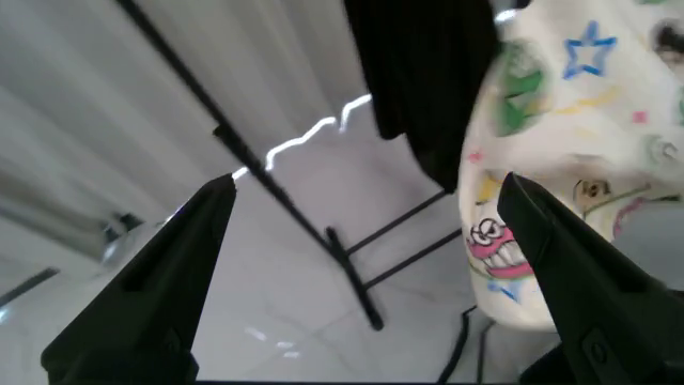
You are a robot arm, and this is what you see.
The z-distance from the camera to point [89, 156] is 126.9 centimetres.
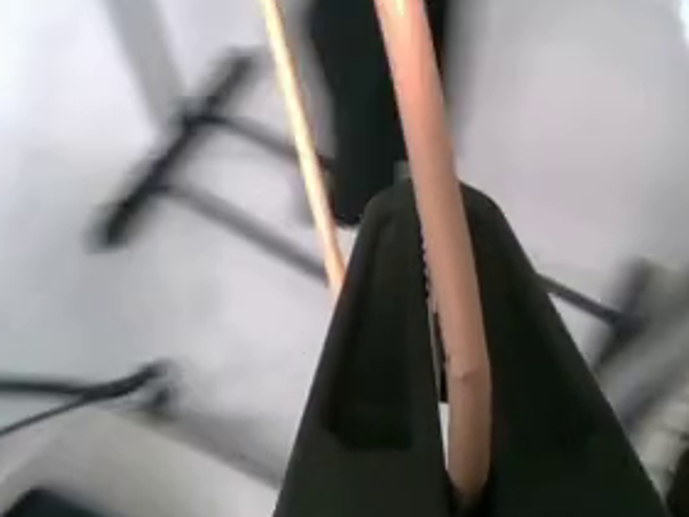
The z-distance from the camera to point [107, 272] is 120.3 centimetres.
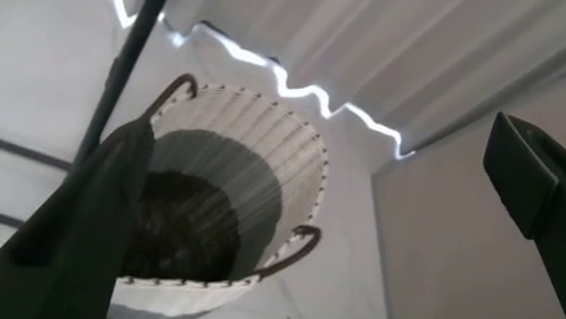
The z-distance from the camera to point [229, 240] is 106.8 centimetres.
